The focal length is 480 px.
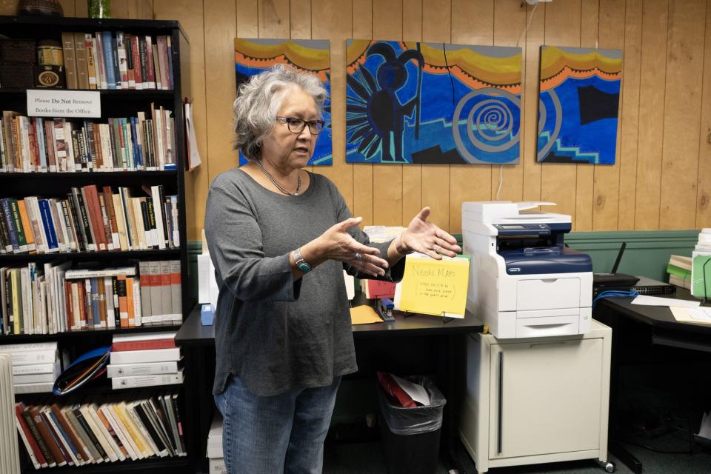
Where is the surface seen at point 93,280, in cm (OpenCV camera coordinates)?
(-118, 19, 214)

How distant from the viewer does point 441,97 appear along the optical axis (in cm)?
254

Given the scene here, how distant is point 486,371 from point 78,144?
2.06 m

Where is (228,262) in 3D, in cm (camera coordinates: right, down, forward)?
(-29, 6, 111)

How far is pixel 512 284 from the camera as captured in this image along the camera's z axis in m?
2.03

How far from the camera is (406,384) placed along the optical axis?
7.44ft

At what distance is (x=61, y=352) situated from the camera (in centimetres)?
221

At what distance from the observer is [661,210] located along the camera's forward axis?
282 centimetres

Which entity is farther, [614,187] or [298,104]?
[614,187]

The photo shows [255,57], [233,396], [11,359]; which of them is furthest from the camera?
[255,57]

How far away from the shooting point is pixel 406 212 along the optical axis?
8.54 ft

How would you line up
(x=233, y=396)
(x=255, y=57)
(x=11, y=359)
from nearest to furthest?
(x=233, y=396), (x=11, y=359), (x=255, y=57)

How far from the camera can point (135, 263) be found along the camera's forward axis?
89.4 inches

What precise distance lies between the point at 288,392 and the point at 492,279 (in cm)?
117

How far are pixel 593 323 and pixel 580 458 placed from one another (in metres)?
0.63

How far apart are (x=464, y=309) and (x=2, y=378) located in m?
1.84

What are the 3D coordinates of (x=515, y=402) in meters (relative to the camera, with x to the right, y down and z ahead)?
(0.72, 0.75, 2.15)

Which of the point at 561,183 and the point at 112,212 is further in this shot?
the point at 561,183

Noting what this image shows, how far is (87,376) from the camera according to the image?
2.11 m

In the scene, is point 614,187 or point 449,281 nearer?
point 449,281

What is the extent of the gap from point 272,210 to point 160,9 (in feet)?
5.49

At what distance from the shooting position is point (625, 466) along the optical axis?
2.26 metres

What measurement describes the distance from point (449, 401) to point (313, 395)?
3.76ft
